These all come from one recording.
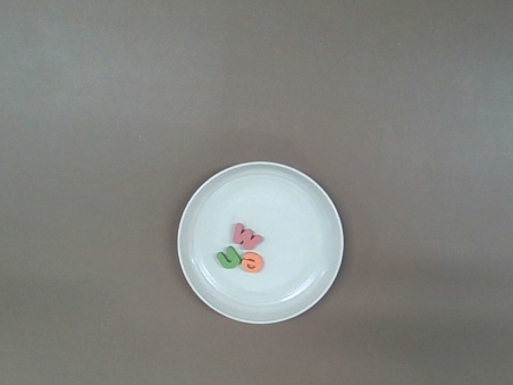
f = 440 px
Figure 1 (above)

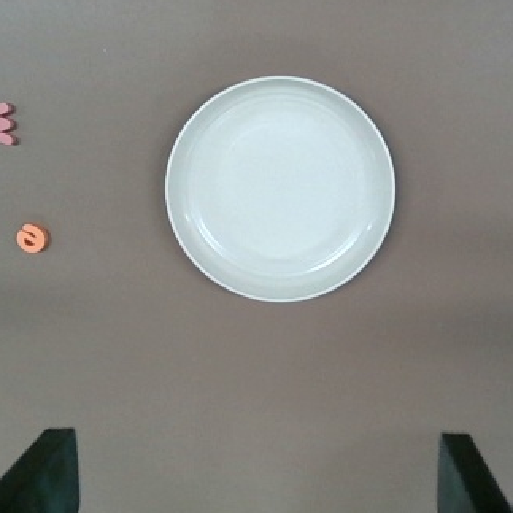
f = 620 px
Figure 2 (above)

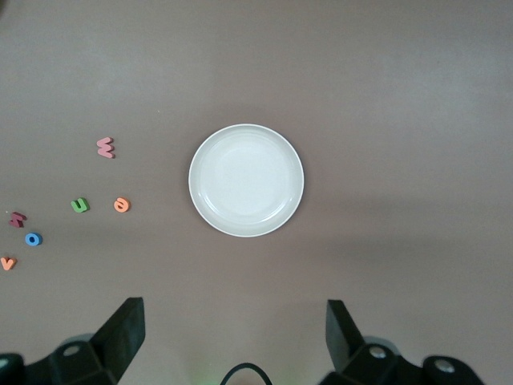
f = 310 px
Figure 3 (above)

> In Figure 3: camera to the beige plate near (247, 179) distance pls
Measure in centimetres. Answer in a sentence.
The depth is 55.5 centimeters.
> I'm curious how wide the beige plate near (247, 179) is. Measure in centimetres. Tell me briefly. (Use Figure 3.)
Around 19.9 centimeters across.
